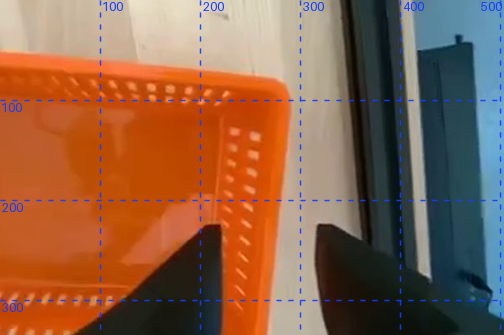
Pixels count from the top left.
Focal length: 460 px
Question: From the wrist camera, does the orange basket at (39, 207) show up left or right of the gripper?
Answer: Left.

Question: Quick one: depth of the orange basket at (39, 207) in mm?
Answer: 204 millimeters.

